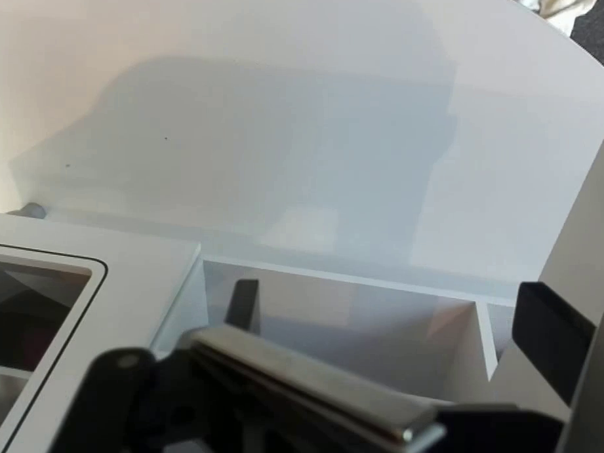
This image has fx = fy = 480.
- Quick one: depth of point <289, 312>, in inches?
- The camera is 17.6in from point <289, 312>.
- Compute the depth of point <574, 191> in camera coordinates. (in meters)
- It's 0.399m away.
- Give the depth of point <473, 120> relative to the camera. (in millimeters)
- Maybe 381mm.
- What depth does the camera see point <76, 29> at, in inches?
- I'd estimate 15.6in.
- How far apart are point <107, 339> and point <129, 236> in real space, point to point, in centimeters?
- Close to 11.6cm.
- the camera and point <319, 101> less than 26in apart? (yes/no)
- yes
